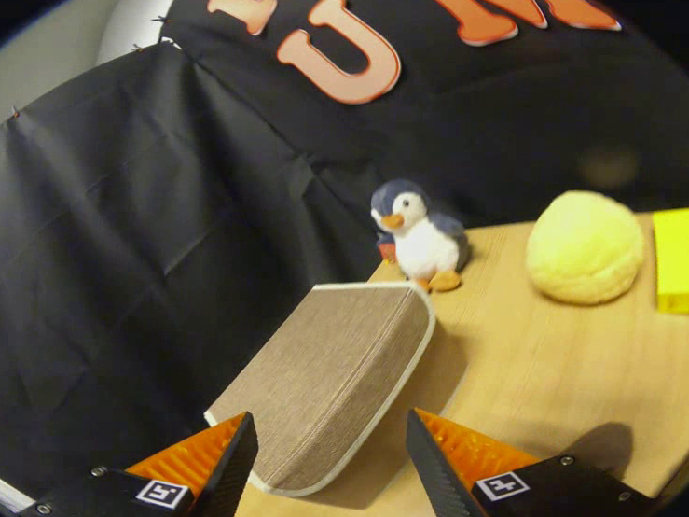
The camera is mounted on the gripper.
**Could you figure out which of the plush penguin located at (420, 237) and the wooden table located at (565, 383) is farther away?**
The plush penguin

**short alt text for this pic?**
Gripper over a table with assorted soft items

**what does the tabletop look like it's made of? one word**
wood

**What's the z-distance of the spot at pixel (272, 151) from the camera?**
35.7 inches

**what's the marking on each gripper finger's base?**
black and white square tag

**whats closer to the camera the spot at pixel (171, 232) or the yellow fuzzy ball located at (585, 246)**
The yellow fuzzy ball located at (585, 246)

